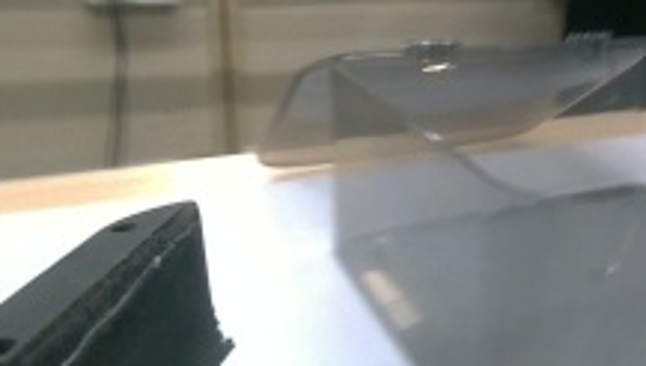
The depth of point x=233, y=84 is 1.5 metres.
From where the picture was taken, point x=19, y=63 is about 1.4 metres away.
A string stretched from point x=102, y=346 to point x=19, y=63 would measure 1.4 metres.
Relative to the camera, point x=126, y=102 is deeper than point x=581, y=200 by 1.3 metres.
Seen from the camera, point x=126, y=69 lies at a depth of 1.4 metres.
A string stretched from point x=126, y=69 to point x=581, y=200 would measure 1.4 metres.
The camera sees point x=587, y=31 at a depth of 1.4 metres.
